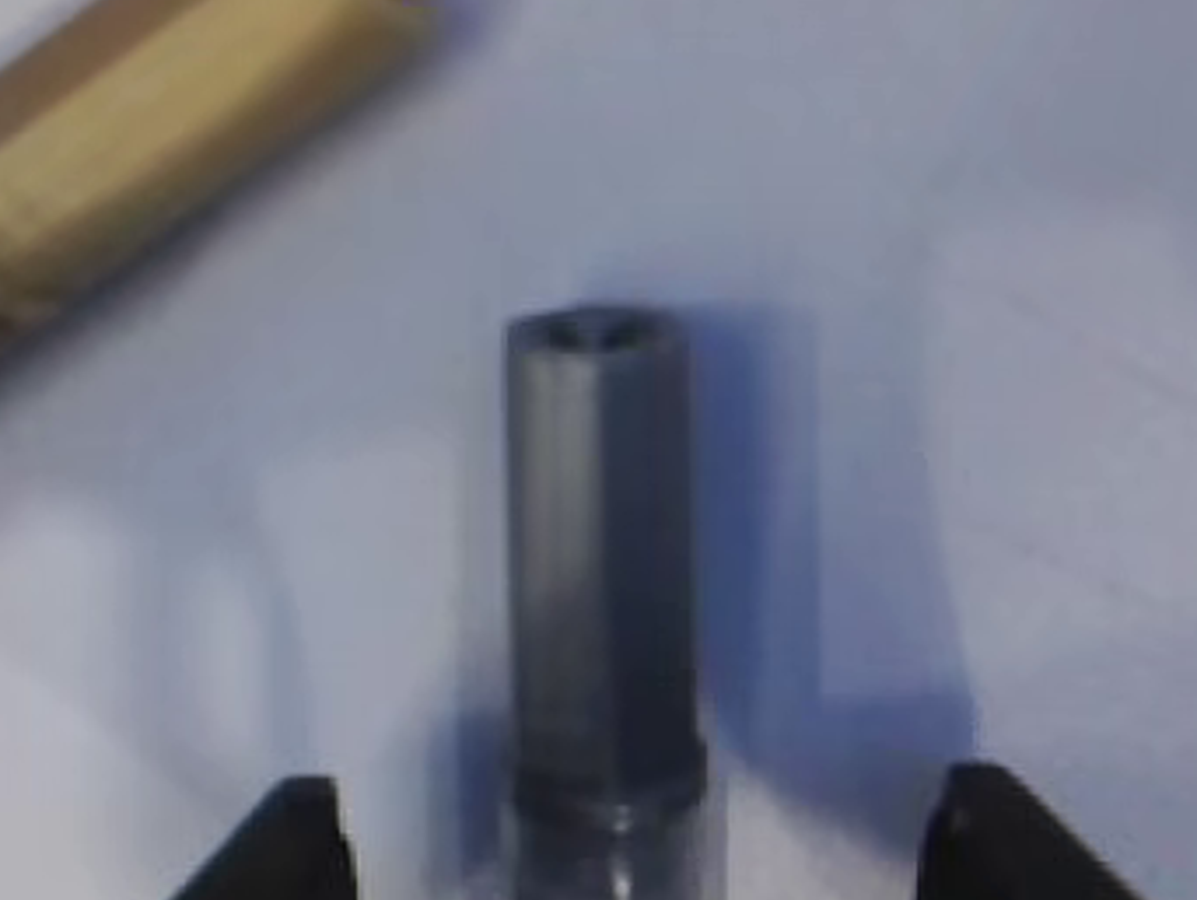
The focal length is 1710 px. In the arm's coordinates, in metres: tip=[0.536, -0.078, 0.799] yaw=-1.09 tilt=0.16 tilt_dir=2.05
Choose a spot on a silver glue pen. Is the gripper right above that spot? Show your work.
Silver glue pen: at (603, 740)
Where the gripper would land: (624, 818)
Gap right in the picture ≈ -0.001 m
Gap up in the picture ≈ 0.012 m
Picture right, in the arm's axes = (cos(yaw), sin(yaw)) = (cos(-1.09), sin(-1.09)) = (0.462, -0.887)
Picture up, in the arm's axes = (-sin(yaw), cos(yaw)) = (0.887, 0.462)
Move = gap right × picture right + gap up × picture up = -0.001 × (0.462, -0.887) + 0.012 × (0.887, 0.462) = (0.010, 0.006) m
Goal = tip + move = (0.536, -0.078) + (0.010, 0.006) = (0.546, -0.072) m
Length of the move = √(0.010² + 0.006²) = 0.012 m
Lined up (within 0.02 m)? 0.012 < 0.02, so yes
